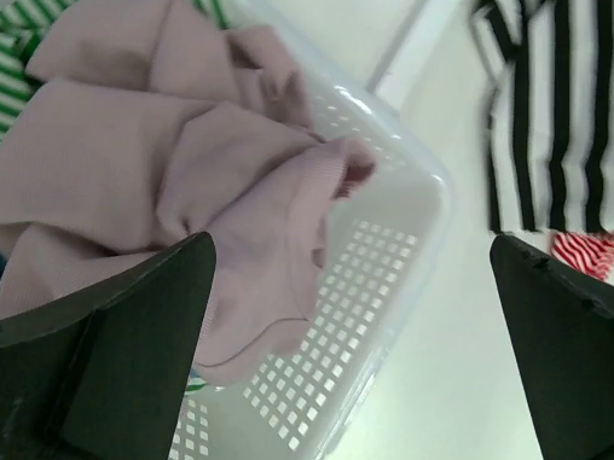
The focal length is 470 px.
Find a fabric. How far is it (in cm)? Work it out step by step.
Pixel: (166, 132)
Edge pixels: (10, 129), (325, 242)
Size in pixels = √((325 − 10)² + (242 − 129)²) = 335 px
Real size ≈ 18.2 cm
Distance from the camera = focal length × real size / size in pixels = 470 × 18.2 / 335 = 25.5 cm
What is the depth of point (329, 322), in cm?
34.5
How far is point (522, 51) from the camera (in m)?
0.468
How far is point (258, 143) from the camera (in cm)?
25.8
